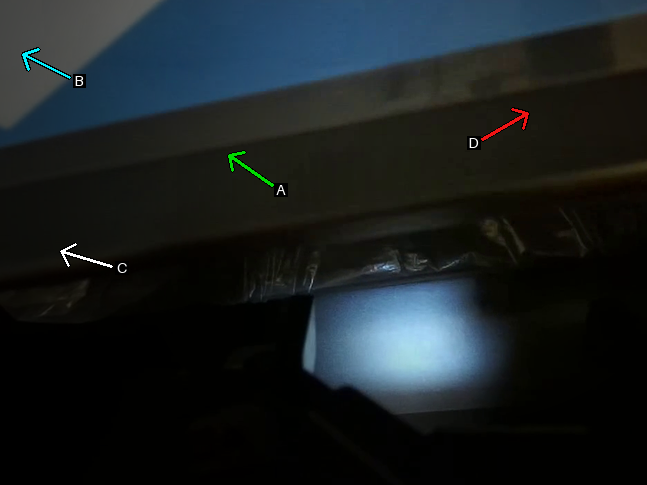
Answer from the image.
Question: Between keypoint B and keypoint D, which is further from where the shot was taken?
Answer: Keypoint B

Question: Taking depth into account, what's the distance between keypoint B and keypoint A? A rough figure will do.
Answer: 5 cm

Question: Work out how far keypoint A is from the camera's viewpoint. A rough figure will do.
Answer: 8 cm

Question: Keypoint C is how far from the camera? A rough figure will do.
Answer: 9 cm

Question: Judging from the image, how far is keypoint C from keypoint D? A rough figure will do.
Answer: 8 cm

